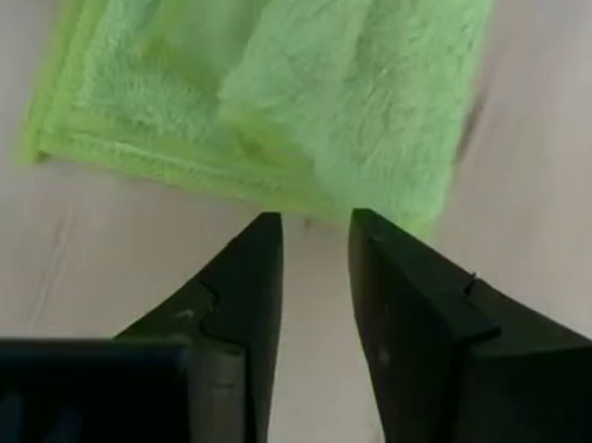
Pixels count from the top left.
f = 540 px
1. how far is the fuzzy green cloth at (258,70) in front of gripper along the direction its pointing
I'd say 1.8 centimeters.
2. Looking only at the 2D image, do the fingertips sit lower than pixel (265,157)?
Yes.
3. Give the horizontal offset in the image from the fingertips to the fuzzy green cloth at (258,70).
1.2 centimeters left to line up with the fuzzy green cloth at (258,70).
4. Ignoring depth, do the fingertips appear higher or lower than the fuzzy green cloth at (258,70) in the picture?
In the picture, the fingertips appear lower than the fuzzy green cloth at (258,70).
